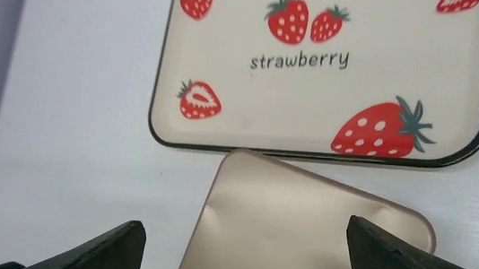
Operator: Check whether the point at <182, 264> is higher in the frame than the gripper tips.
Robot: No.
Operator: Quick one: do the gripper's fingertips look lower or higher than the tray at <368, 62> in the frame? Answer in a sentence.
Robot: In the frame, the gripper's fingertips appear lower than the tray at <368, 62>.
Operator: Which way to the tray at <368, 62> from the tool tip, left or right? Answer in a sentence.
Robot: With the gripper as reference, the tray at <368, 62> sits to the right.
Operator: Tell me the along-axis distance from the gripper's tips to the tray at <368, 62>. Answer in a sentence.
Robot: To be level with the tray at <368, 62>, the gripper must still advance 8.6 in.
